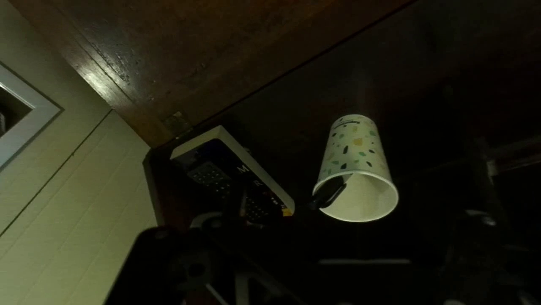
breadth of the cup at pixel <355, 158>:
0.08 metres
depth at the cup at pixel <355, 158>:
0.33 metres
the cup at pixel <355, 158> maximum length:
0.12 metres
